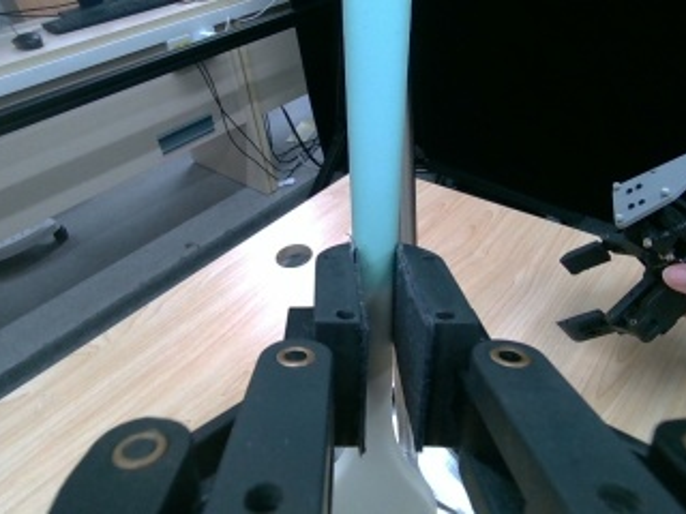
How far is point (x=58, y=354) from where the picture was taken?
139 centimeters

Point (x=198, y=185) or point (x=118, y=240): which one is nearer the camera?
point (x=118, y=240)

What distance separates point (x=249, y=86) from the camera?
164 centimeters

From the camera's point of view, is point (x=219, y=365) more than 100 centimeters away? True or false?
false

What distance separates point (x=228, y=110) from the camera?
163 centimeters

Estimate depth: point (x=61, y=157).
129 centimeters

